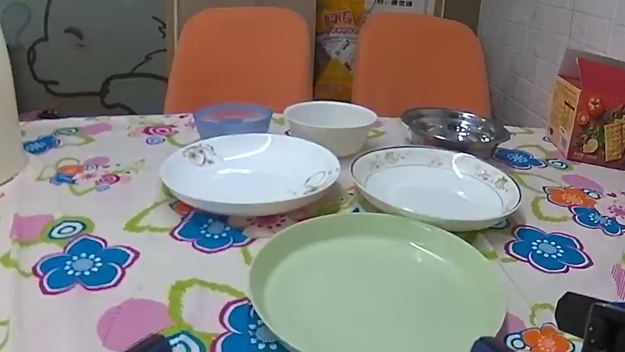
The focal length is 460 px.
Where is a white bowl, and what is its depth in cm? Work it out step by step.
Location: (248, 173)
Endpoints: (160, 175), (338, 175)
Span in the image = 338 - 160 = 178 px
Physical span ≈ 17.7 cm
Distance = focal length × physical span / span in the image = 460 × 17.7 / 178 = 45.7 cm
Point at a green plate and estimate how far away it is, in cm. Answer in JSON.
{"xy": [371, 298], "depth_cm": 32.8}
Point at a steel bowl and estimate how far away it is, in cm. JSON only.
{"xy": [446, 120], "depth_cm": 60.7}
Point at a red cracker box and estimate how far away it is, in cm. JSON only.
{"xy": [617, 114], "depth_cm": 56.9}
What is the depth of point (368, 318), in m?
0.308
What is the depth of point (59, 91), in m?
1.531
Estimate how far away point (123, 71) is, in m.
1.533
